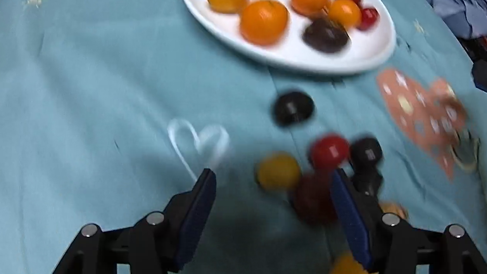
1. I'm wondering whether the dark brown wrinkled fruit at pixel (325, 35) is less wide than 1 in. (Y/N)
N
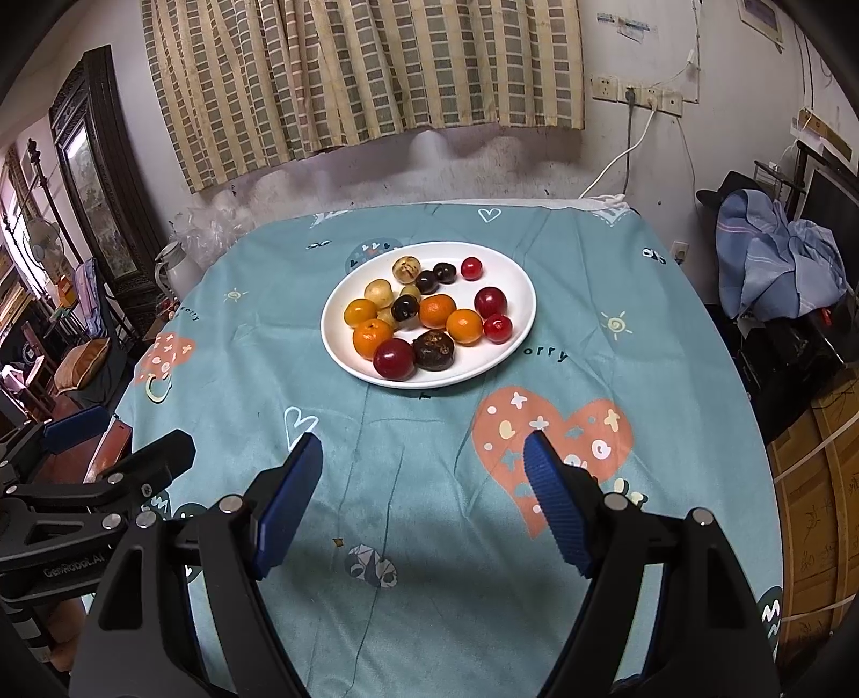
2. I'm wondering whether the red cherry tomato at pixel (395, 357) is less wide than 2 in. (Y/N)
Y
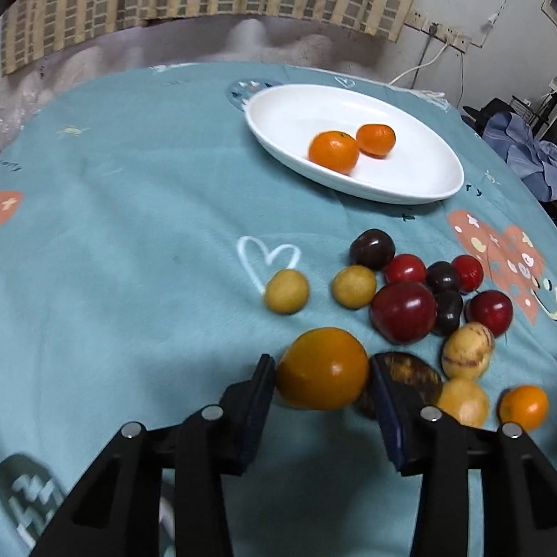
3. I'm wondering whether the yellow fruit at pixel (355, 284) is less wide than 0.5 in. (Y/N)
N
